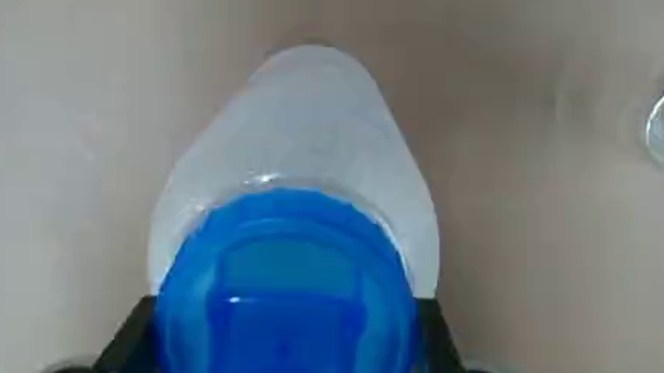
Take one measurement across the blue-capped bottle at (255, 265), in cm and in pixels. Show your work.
Real size ≈ 8.1 cm
Edges: (150, 265), (437, 265)
Apparent size = 437 − 150 = 287 px
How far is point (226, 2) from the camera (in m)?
0.35
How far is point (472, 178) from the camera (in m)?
0.39
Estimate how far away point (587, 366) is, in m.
0.42
